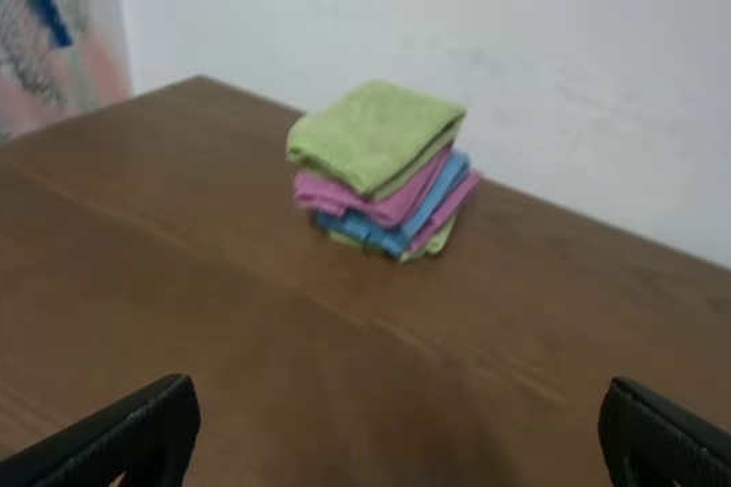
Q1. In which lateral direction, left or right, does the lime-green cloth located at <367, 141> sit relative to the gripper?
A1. left

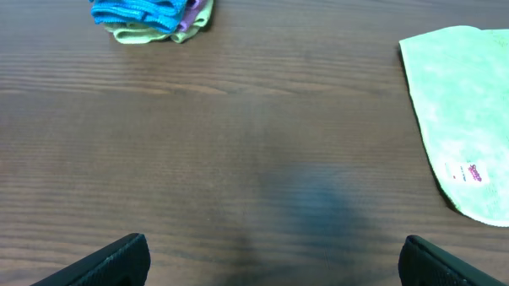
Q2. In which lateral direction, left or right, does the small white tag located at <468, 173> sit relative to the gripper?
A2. right

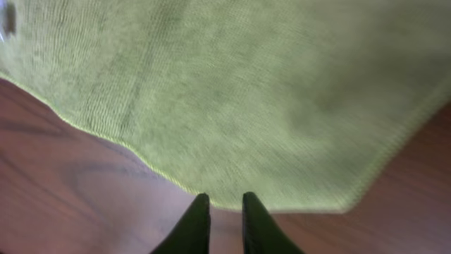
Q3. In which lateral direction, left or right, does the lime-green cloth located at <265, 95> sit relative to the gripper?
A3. right

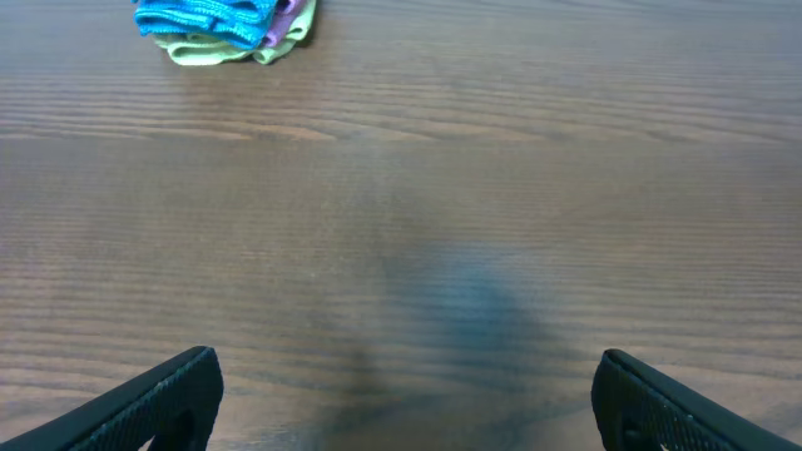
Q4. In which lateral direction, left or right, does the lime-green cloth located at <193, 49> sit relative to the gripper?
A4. left

